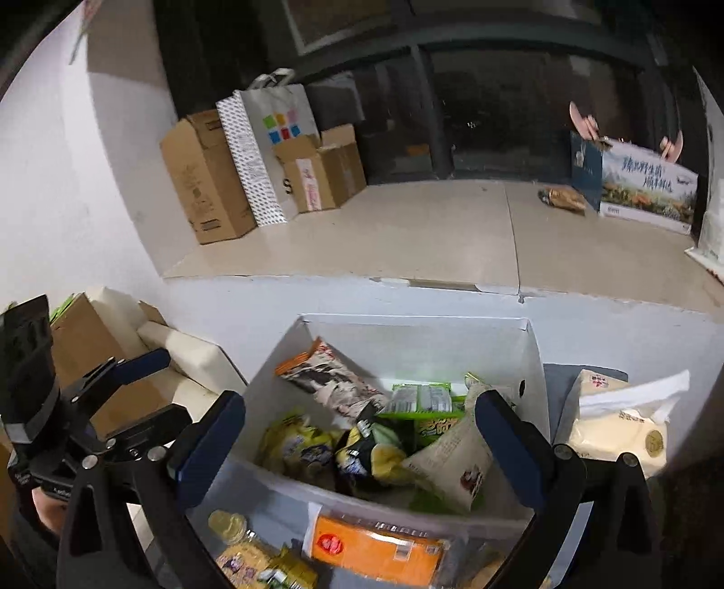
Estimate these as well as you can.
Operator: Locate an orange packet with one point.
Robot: <375, 550>
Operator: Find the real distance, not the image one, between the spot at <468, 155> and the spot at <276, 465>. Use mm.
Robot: 849 millimetres
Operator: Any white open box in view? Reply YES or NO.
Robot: YES
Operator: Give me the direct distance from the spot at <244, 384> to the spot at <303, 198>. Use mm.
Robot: 638 millimetres
